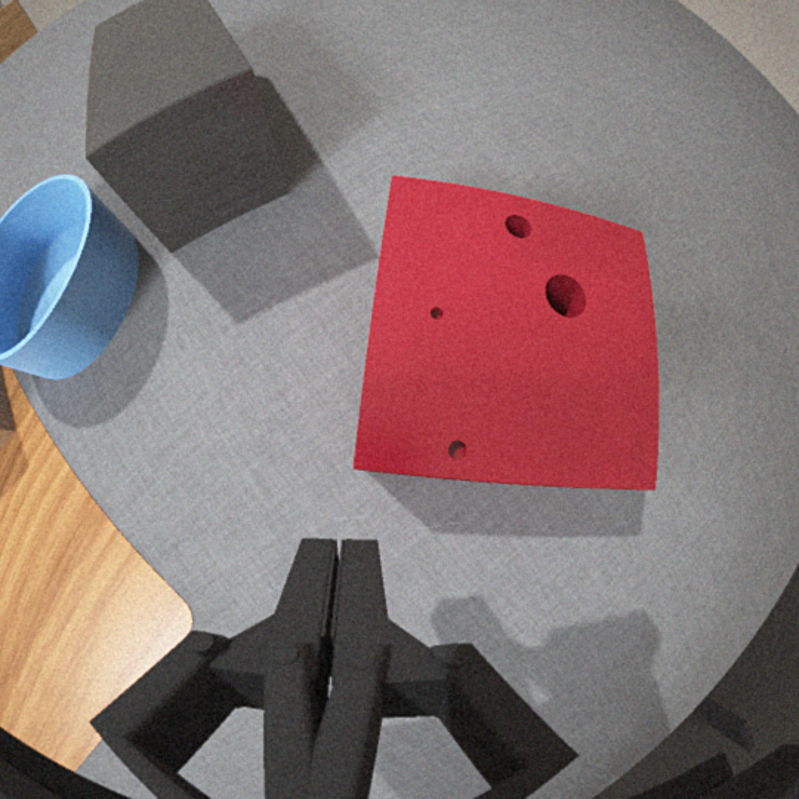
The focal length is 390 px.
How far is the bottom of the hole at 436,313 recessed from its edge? roughly 0.003 meters
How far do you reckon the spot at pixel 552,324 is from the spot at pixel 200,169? roughly 0.153 meters
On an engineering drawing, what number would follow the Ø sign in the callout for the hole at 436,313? roughly 0.004 meters
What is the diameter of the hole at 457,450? roughly 0.006 meters
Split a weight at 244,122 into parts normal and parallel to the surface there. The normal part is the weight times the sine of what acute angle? roughly 0 degrees
